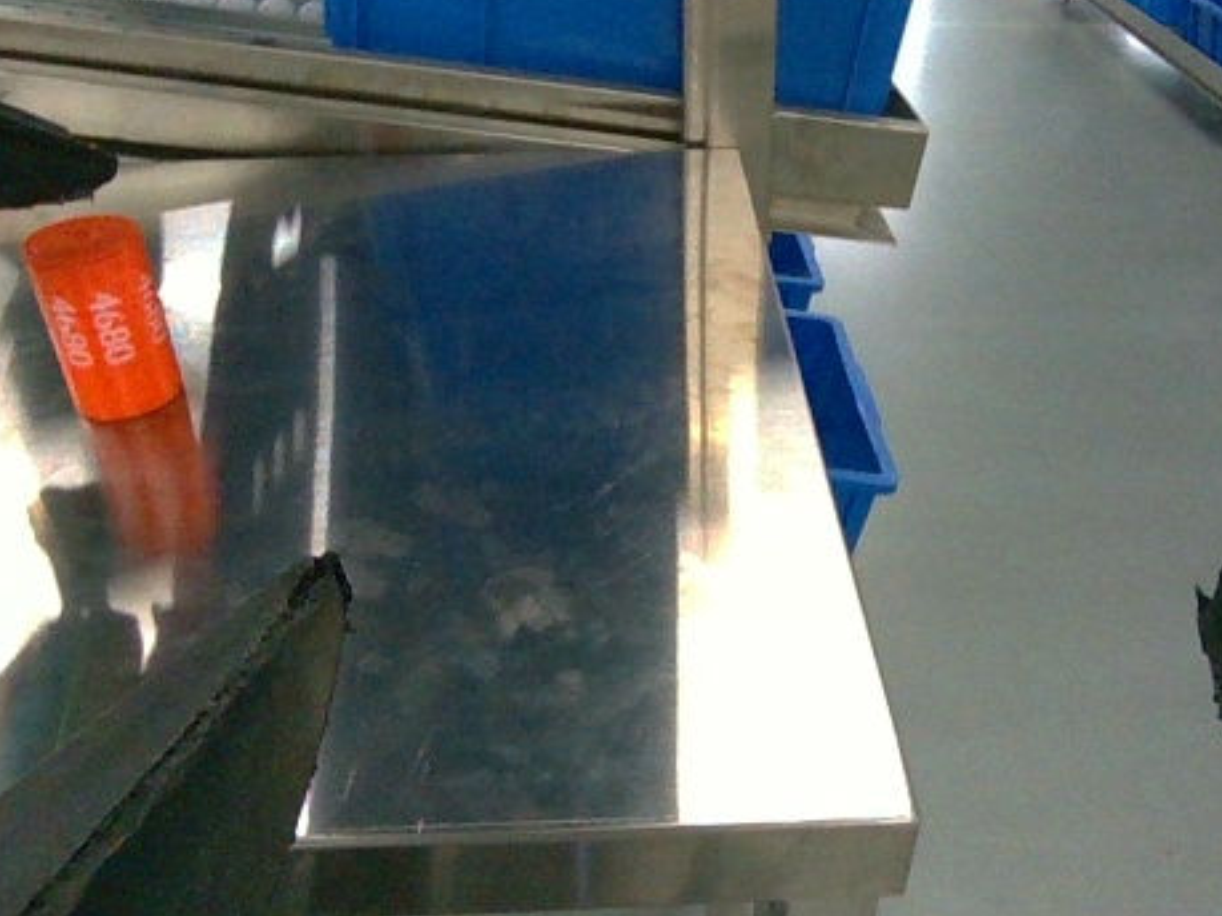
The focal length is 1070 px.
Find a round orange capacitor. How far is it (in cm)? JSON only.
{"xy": [89, 267], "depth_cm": 44.4}
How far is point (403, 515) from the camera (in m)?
0.427
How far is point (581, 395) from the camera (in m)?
0.505
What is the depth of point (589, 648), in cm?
36.6
